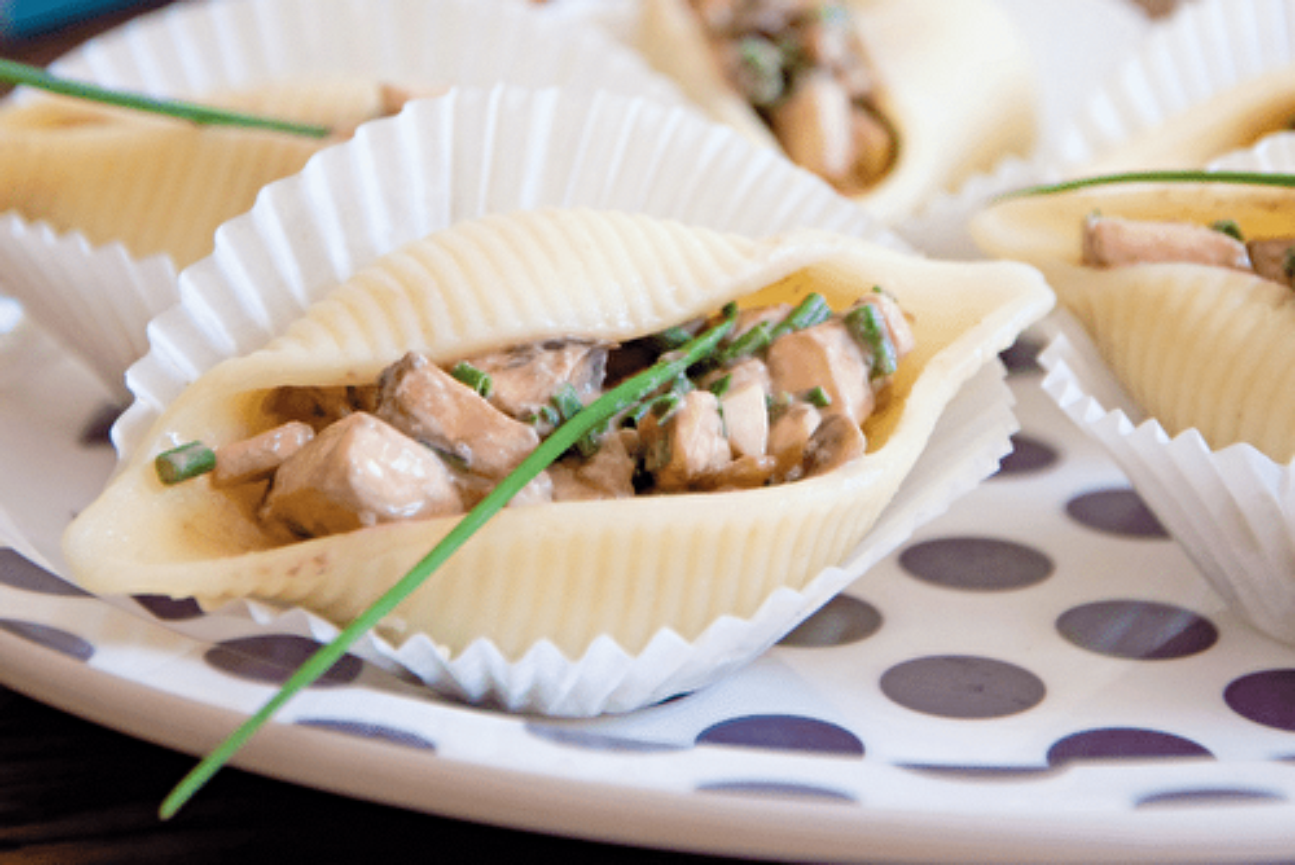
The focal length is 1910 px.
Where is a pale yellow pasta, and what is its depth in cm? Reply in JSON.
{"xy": [555, 545], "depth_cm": 11.9}
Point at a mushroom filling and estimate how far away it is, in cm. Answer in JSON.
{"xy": [545, 384], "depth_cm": 12.6}
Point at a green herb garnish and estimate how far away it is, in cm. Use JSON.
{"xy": [454, 542], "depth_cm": 11.2}
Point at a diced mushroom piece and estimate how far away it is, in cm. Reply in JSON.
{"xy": [358, 480], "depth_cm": 11.7}
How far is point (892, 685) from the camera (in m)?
0.13
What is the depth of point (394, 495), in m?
0.12
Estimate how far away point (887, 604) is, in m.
0.14
